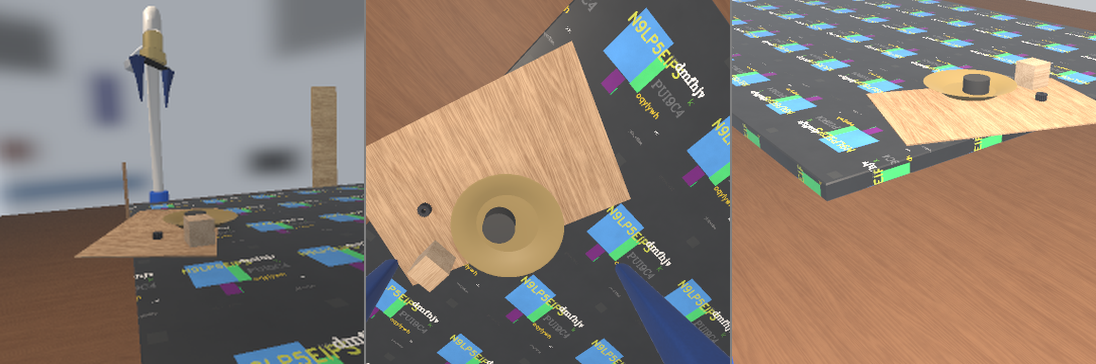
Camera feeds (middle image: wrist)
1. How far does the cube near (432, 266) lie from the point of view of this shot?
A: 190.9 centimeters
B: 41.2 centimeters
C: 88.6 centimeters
B: 41.2 centimeters
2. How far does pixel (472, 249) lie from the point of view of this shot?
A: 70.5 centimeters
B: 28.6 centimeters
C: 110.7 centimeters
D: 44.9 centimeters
D: 44.9 centimeters
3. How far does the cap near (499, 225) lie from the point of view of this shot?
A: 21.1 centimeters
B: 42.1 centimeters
B: 42.1 centimeters
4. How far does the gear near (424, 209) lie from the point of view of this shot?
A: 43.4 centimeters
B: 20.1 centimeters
A: 43.4 centimeters
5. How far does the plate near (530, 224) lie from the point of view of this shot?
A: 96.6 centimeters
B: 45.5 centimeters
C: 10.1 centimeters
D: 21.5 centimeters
B: 45.5 centimeters
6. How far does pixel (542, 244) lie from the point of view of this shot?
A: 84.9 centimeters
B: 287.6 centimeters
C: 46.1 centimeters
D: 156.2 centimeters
C: 46.1 centimeters
